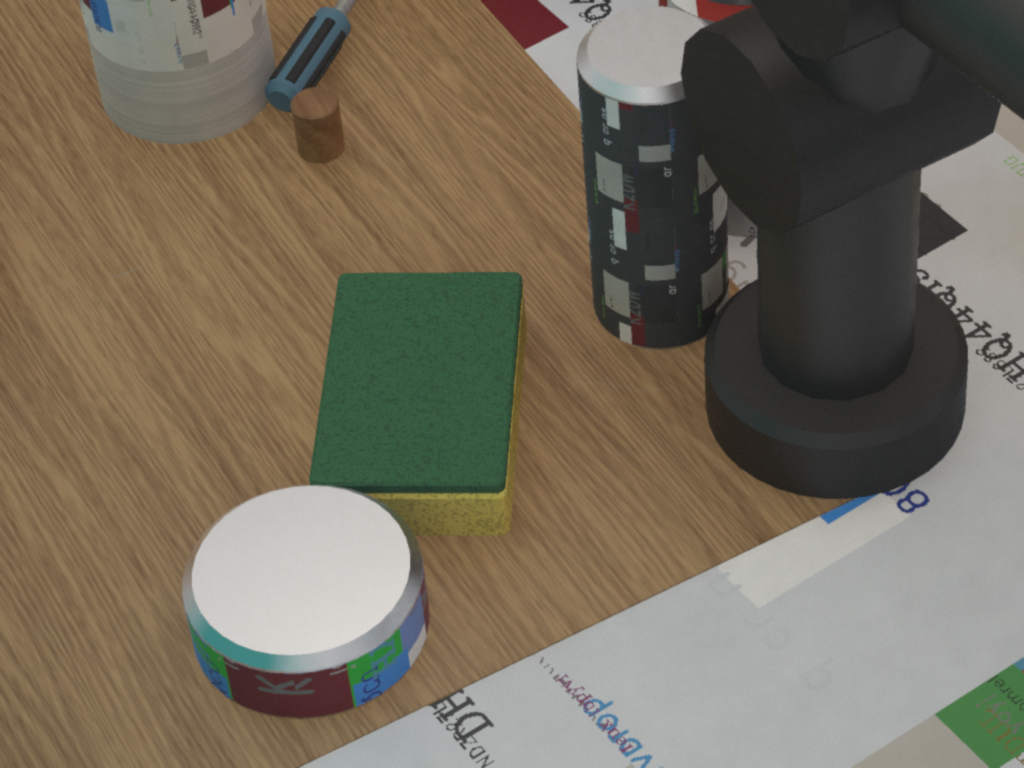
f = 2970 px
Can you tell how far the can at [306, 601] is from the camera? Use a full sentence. The distance between the camera and the can at [306, 601] comes out to 103.1 centimeters.
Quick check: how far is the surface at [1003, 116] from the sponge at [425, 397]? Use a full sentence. The vector from the surface at [1003, 116] to the sponge at [425, 397] has a length of 29.3 centimeters.
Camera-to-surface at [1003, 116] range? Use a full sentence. Along the camera's viewing axis, the surface at [1003, 116] is 123.1 centimeters out.
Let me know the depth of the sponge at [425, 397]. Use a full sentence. The sponge at [425, 397] has a depth from the camera of 110.0 centimeters.
